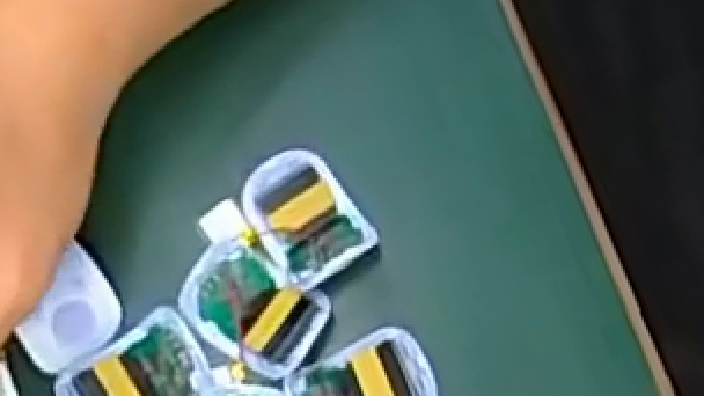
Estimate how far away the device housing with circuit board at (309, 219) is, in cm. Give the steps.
Endpoints: (263, 163), (344, 271)
Physical size ≈ 4.2 cm
Size in pixels = √((344 - 263)² + (271 - 163)²) = 135 px
Focal length ≈ 1290 px
Distance from the camera = focal length × physical size / size in pixels = 1290 × 4.2 / 135 = 40.1 cm
